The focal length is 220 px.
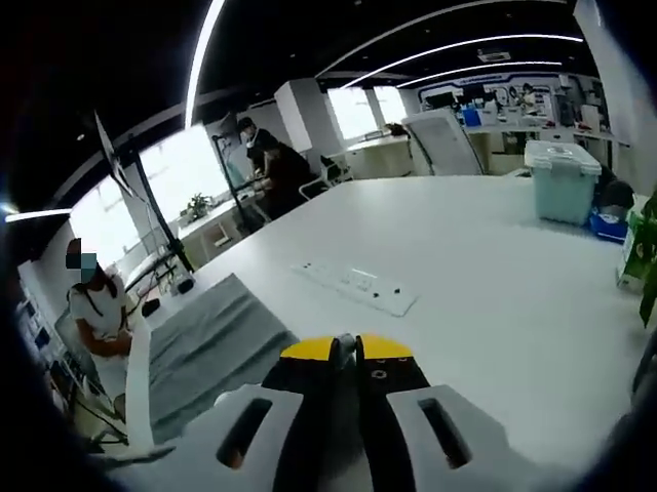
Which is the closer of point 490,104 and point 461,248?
point 461,248

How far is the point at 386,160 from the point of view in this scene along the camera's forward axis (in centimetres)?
329.3

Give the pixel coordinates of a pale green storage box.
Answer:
(563,179)

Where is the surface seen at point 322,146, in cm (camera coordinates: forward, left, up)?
(409.3, 37.8, 185.9)

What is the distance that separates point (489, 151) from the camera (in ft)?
6.977

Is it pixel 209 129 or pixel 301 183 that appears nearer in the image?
pixel 301 183

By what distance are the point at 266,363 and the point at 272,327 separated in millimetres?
75

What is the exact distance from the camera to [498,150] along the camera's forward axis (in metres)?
3.018

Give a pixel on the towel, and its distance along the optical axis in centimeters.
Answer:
(211, 349), 29.9 centimeters

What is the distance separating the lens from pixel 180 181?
11.187ft

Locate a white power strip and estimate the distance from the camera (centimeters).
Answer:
[354, 287], 35.8 centimeters

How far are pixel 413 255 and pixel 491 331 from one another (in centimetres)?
20.7

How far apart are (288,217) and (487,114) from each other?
281.6 cm

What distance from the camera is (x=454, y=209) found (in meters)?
0.475

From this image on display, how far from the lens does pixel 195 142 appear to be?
346.1 cm

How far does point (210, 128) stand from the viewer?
3.625 m

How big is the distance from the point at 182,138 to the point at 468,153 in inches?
192.50

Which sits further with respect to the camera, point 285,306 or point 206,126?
point 206,126

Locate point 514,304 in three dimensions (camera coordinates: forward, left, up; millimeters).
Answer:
(202, -222, -86)

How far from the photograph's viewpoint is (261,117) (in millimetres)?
4132
